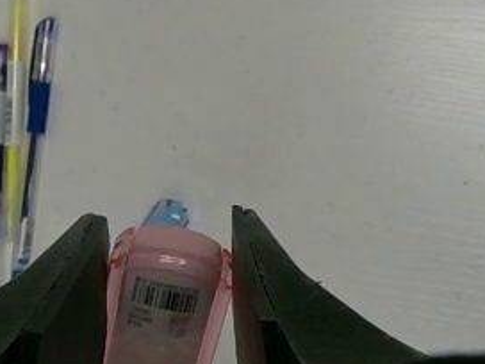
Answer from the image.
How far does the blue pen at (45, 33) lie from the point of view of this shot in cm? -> around 39.3 cm
